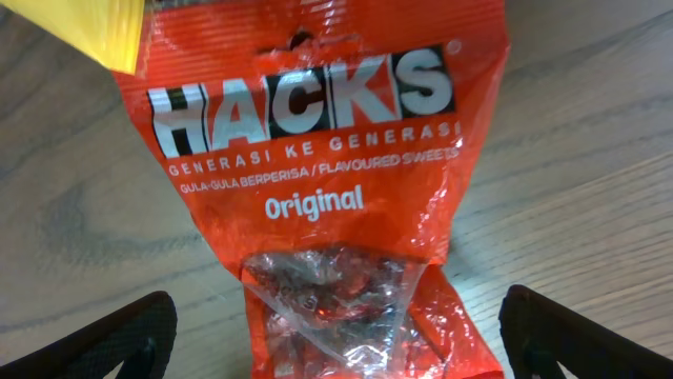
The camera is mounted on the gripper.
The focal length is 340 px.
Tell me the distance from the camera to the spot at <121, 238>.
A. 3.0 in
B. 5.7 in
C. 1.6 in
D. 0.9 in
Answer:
B
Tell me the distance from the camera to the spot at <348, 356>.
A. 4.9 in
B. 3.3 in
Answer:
A
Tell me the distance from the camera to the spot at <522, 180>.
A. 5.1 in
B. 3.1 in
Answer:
A
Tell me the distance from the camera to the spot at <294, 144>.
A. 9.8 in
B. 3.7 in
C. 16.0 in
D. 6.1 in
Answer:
B
